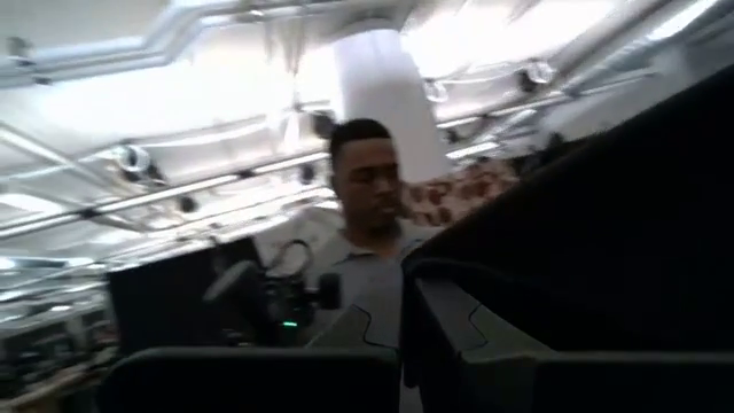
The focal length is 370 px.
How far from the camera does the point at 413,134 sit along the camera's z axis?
2570mm

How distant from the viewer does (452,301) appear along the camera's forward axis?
7.6 centimetres

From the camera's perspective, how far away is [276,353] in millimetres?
35

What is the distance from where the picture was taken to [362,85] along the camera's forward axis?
256.6cm

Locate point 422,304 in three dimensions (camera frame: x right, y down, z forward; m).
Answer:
(0.011, 0.020, 0.080)

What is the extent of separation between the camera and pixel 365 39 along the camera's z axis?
2.576 m

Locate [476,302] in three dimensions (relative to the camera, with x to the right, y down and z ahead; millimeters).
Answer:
(22, 19, 75)

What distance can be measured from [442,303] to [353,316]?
0.060 feet

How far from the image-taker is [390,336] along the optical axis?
62 millimetres

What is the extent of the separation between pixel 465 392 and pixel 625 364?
27 mm

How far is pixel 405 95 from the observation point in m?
2.574

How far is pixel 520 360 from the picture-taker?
4.0 cm

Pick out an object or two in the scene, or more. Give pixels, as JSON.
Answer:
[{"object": "person", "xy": [367, 207]}]
